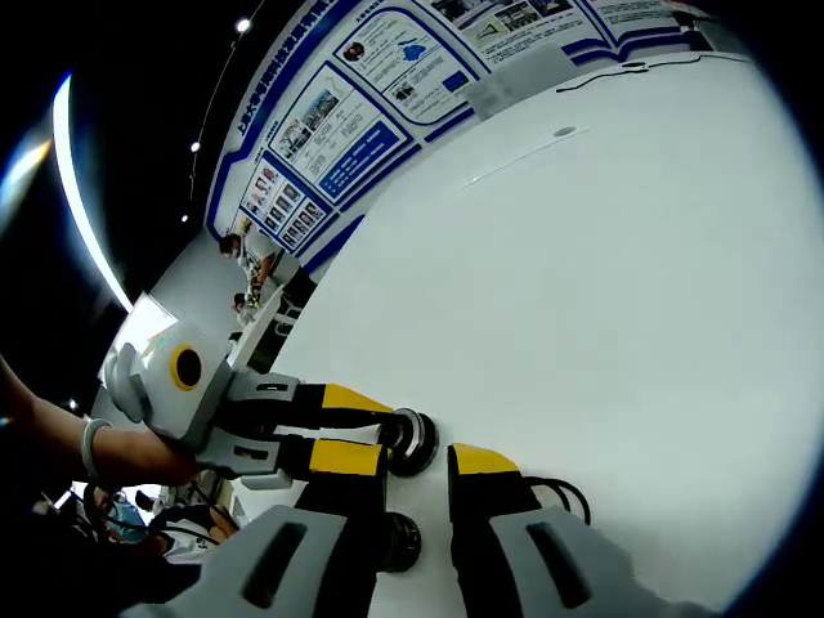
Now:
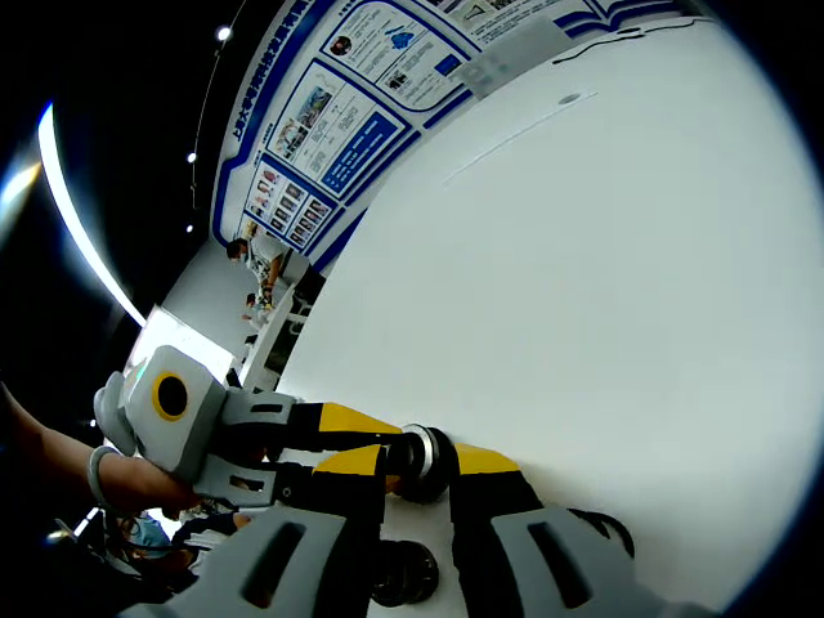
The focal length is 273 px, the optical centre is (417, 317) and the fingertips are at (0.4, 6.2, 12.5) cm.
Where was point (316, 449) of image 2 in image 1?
[314, 427]
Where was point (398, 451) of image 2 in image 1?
[389, 431]
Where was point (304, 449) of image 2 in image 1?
[303, 427]
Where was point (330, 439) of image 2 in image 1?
[330, 416]
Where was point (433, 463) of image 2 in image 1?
[419, 442]
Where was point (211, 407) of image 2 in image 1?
[220, 383]
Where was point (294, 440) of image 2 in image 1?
[296, 417]
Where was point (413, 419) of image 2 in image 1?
[406, 405]
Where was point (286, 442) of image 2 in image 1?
[288, 419]
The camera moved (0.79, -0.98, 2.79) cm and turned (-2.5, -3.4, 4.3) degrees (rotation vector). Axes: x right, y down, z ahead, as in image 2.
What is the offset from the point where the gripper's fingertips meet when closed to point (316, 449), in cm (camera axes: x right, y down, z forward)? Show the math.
In image 1: (314, 427)
Lens distortion: too large to triangulate
Depth ~ 14.6 cm
Right of the camera ~ -6.2 cm
Down from the camera ~ 8.1 cm
Offset = (right, down, depth) - fingertips = (-6.2, 8.1, 14.6) - (0.4, 6.2, 12.5) = (-6.6, 1.9, 2.1) cm
Would the fingertips close on that exact spot? no
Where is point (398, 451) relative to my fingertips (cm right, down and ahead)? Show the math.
In image 1: (389, 431)
Lens distortion: too large to triangulate
Depth ~ 13.2 cm
Right of the camera ~ -1.0 cm
Down from the camera ~ 7.1 cm
Offset = (right, down, depth) - fingertips = (-1.0, 7.1, 13.2) - (0.4, 6.2, 12.5) = (-1.4, 0.9, 0.7) cm
Would the fingertips close on that exact spot? maybe
